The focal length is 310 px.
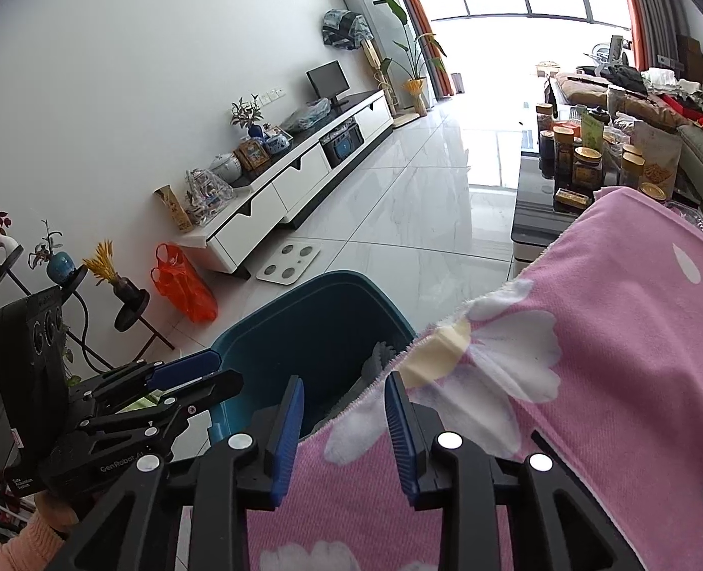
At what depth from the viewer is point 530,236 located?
645 mm

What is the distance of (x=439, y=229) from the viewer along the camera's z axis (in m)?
1.389

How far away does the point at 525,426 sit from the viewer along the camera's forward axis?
117 millimetres

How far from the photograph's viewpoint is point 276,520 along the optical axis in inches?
4.76

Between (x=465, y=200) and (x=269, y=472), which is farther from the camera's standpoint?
(x=465, y=200)

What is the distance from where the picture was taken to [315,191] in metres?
1.841

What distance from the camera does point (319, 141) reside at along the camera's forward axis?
5.917ft

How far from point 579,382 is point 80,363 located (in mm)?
1779

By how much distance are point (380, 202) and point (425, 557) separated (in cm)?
171.9

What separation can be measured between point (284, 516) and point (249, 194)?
5.133ft

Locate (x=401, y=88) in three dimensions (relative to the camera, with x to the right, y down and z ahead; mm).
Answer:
(492, -1925, 2558)

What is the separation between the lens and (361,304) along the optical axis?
1.038ft

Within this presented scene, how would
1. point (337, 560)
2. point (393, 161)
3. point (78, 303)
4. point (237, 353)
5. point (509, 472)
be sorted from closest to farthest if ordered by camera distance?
point (509, 472), point (337, 560), point (237, 353), point (78, 303), point (393, 161)

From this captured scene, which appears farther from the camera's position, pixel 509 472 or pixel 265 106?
pixel 265 106

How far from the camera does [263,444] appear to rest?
0.076m

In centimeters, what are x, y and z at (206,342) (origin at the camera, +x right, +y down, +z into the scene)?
(-70.4, 26.8, 137.0)

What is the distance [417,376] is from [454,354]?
23mm

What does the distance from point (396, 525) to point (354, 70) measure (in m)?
3.143

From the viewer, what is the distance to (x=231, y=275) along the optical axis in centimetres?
167.5

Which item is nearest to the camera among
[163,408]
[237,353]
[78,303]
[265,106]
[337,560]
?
[337,560]

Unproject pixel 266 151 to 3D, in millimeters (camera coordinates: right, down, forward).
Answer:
(-499, -806, 1678)

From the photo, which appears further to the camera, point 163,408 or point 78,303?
point 78,303

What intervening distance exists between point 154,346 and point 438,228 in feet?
5.262
